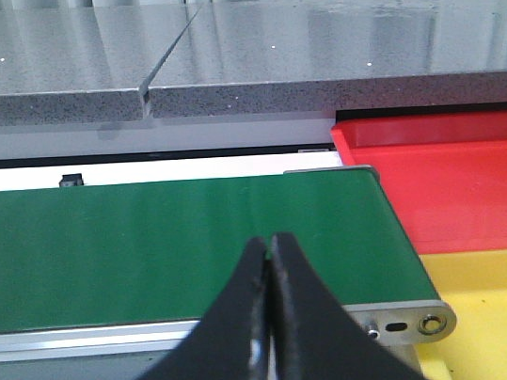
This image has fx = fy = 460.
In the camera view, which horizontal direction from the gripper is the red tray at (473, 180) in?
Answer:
right
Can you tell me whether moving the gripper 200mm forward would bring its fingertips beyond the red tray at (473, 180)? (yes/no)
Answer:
No.
